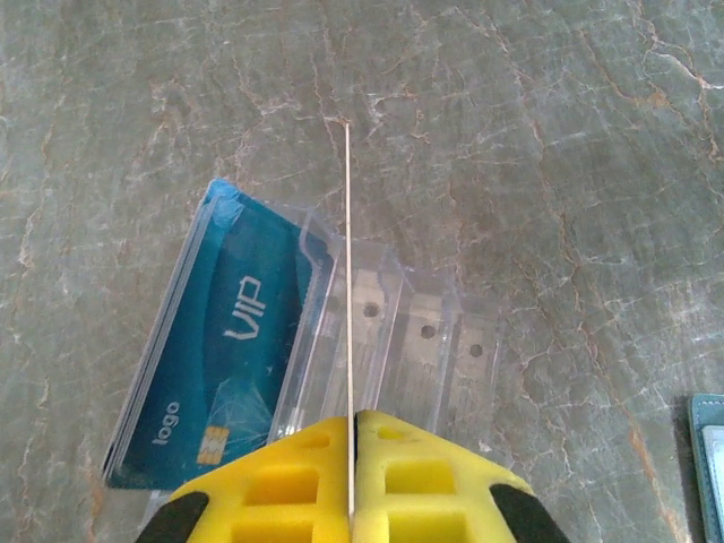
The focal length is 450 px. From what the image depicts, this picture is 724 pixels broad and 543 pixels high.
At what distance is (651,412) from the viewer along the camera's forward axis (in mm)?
203

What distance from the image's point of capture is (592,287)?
22.5cm

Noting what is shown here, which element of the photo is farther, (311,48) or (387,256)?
(311,48)

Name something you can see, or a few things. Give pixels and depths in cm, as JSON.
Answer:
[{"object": "stand", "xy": [424, 341], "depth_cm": 22.8}]

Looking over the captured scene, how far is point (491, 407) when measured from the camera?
21.3cm

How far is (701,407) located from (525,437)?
7.8cm

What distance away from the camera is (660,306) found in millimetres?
218

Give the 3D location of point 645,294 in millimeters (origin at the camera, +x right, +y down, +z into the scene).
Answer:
(144, 11, 221)

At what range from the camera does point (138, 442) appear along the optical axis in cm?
12.1

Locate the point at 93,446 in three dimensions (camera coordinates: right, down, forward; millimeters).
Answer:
(-141, 93, 236)

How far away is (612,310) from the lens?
220 millimetres

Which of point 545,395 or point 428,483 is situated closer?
point 428,483

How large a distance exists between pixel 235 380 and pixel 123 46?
31.6 centimetres

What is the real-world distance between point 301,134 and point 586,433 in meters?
0.230

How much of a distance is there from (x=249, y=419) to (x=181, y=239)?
160 mm

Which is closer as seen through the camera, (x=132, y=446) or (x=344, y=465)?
(x=344, y=465)

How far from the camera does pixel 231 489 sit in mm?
64

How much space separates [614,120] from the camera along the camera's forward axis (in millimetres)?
255
